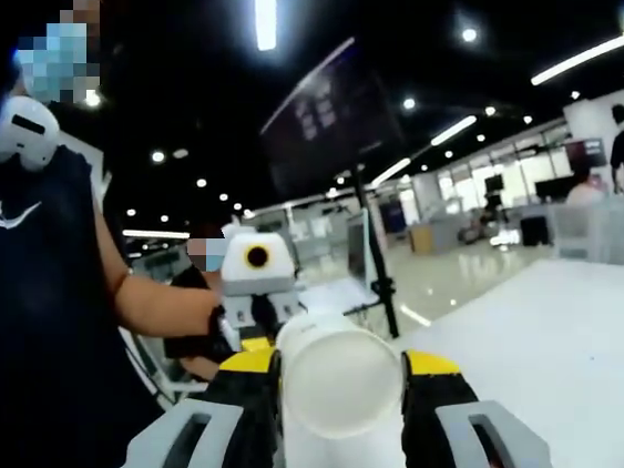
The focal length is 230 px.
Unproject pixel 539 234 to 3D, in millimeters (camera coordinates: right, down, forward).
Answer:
(3962, -80, 2691)

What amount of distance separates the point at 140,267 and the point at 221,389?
678.5 cm

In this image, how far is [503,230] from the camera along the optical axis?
13.120ft

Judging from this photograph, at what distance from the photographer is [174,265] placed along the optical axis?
5421 mm

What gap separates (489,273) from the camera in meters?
2.809

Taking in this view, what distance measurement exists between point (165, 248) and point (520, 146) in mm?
9276

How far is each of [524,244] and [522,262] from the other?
2.618 feet

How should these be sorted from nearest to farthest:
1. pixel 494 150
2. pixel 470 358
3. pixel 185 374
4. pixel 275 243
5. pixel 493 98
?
pixel 275 243, pixel 470 358, pixel 185 374, pixel 493 98, pixel 494 150

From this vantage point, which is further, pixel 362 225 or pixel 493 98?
pixel 493 98

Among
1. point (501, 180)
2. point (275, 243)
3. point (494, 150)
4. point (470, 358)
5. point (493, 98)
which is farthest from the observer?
point (494, 150)

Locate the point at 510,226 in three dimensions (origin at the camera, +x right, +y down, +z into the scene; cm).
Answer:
(427.2, -24.2, 377.7)

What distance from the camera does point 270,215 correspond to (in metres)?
6.527

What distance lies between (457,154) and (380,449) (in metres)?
6.374

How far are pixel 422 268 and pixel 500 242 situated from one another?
1974mm

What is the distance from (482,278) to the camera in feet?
8.964

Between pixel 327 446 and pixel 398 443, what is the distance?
12.6cm

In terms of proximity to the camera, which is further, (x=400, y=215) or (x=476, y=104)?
(x=400, y=215)

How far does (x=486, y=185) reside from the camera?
369.8cm

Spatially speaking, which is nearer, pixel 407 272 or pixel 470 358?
pixel 470 358

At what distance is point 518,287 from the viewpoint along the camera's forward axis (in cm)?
59.6

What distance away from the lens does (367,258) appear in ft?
2.021

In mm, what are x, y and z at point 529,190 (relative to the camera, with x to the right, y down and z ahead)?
(5004, -1162, 3676)

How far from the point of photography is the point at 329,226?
6495 mm
